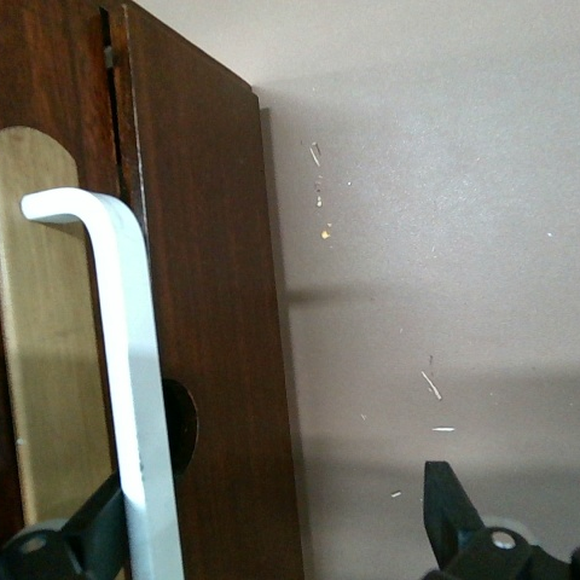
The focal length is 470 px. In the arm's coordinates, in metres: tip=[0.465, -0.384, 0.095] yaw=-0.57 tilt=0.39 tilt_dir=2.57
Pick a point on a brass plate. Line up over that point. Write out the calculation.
Brass plate: pixel (42, 338)
Going straight down, the gripper lands at: (370, 391)
Gap right in the picture ≈ -0.056 m
Gap up in the picture ≈ 0.052 m
Picture right, in the arm's axes = (cos(yaw), sin(yaw)) = (cos(-0.57), sin(-0.57)) = (0.842, -0.540)
Picture up, in the arm's axes = (-sin(yaw), cos(yaw)) = (0.540, 0.842)
Move = gap right × picture right + gap up × picture up = -0.056 × (0.842, -0.540) + 0.052 × (0.540, 0.842) = (-0.019, 0.074) m
Goal = tip + move = (0.465, -0.384) + (-0.019, 0.074) = (0.446, -0.310) m
Distance to move = √((-0.019)² + 0.074²) = 0.076 m
Lined up already (within 0.02 m)? 0.076 ≥ 0.02, so no
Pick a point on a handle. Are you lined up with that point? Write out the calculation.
Handle: pixel (121, 351)
Going straight down, the gripper lands at: (370, 391)
Gap right in the picture ≈ -0.026 m
Gap up in the picture ≈ 0.051 m
Picture right, in the arm's axes = (cos(yaw), sin(yaw)) = (cos(-0.57), sin(-0.57)) = (0.842, -0.540)
Picture up, in the arm's axes = (-sin(yaw), cos(yaw)) = (0.540, 0.842)
Move = gap right × picture right + gap up × picture up = -0.026 × (0.842, -0.540) + 0.051 × (0.540, 0.842) = (0.006, 0.057) m
Goal = tip + move = (0.465, -0.384) + (0.006, 0.057) = (0.471, -0.327) m
Distance to move = √(0.006² + 0.057²) = 0.057 m
Lined up (within 0.02 m)? 0.057 ≥ 0.02, so no
